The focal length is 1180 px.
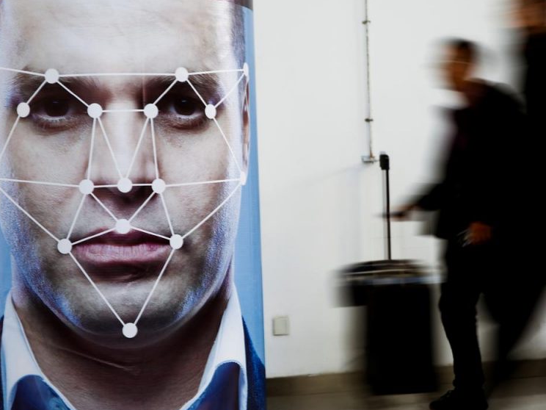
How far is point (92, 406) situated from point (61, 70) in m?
1.00

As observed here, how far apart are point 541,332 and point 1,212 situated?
20.3ft

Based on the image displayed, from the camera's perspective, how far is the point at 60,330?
3566mm

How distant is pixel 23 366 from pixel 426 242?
528 centimetres

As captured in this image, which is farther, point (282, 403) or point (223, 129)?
point (282, 403)

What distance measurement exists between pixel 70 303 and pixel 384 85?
5.24 meters

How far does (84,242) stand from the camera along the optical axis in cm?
350

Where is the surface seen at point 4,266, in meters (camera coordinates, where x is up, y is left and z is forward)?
(-0.18, 0.81, 3.55)

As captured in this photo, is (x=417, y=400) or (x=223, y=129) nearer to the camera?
(x=223, y=129)

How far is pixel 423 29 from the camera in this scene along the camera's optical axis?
8.59 meters

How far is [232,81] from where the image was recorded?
146 inches

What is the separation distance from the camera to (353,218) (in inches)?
326

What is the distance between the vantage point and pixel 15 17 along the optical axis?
3.49 m

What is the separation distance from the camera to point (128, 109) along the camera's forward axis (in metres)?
3.49

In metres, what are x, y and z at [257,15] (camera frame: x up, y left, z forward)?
(1.29, 0.10, 8.04)

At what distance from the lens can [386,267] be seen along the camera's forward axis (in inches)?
239

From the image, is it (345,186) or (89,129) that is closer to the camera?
(89,129)

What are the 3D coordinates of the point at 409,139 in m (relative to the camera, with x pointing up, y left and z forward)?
(0.48, -0.99, 8.54)

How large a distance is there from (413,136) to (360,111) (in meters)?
0.47

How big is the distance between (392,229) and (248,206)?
4763 mm

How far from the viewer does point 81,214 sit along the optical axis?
3.48 m
